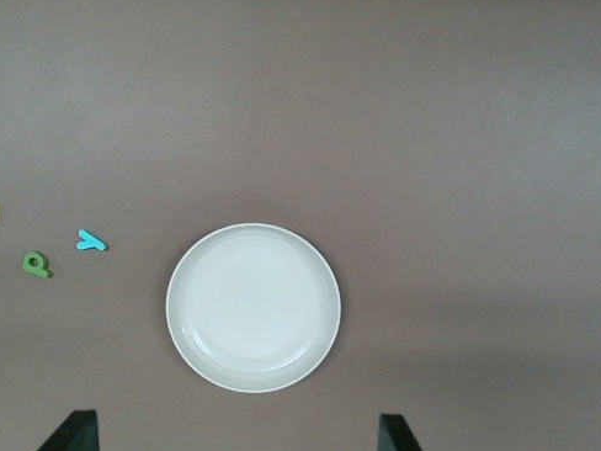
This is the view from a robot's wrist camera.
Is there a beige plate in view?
yes

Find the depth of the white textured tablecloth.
not found

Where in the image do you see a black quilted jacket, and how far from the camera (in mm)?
not visible

